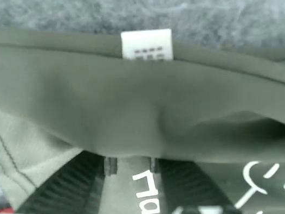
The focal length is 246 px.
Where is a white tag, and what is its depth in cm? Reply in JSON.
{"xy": [147, 44], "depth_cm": 8.9}
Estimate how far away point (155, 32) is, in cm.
9.1
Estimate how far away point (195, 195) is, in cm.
9.0
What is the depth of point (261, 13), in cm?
9.2
